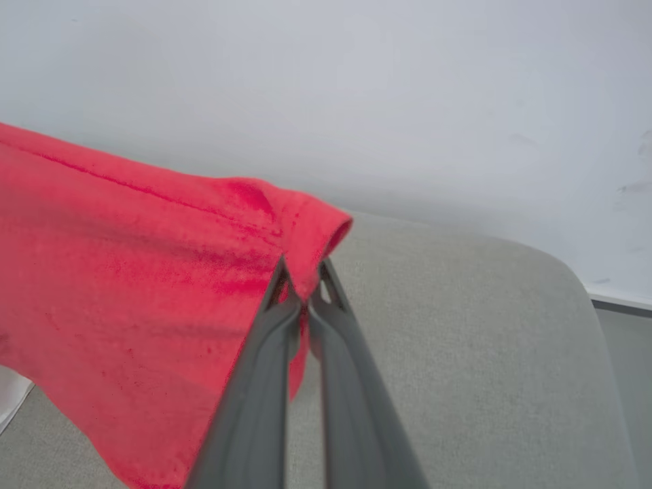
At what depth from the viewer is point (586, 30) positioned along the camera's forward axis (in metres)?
0.368

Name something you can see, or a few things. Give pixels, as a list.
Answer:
- hem (308, 223)

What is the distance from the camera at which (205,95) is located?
1.605 feet

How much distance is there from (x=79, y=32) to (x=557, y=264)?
0.743 meters

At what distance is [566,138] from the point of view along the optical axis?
0.473 m

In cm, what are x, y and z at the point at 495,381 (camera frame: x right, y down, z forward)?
(17.1, 13.9, 34.9)

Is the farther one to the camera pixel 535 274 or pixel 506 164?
pixel 506 164

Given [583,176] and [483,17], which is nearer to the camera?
[483,17]

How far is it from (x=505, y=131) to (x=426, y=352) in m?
0.330

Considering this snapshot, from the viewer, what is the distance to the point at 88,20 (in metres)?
0.416

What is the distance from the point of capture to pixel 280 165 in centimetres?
58.1

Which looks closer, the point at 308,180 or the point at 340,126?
the point at 340,126

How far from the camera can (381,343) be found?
35.5cm

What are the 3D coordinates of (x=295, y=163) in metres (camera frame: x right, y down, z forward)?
(-0.054, -0.141, 0.571)

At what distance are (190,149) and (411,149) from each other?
380 millimetres

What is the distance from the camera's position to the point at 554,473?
310 mm

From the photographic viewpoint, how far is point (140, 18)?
0.409 m

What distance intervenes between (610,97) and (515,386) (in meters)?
0.369
